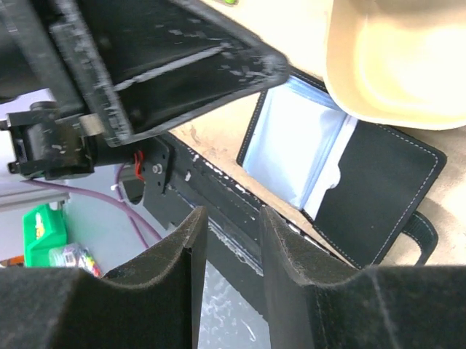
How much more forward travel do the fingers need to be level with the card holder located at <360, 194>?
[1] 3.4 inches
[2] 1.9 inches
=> 2
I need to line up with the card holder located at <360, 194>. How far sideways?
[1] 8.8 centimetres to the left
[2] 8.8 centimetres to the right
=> 2
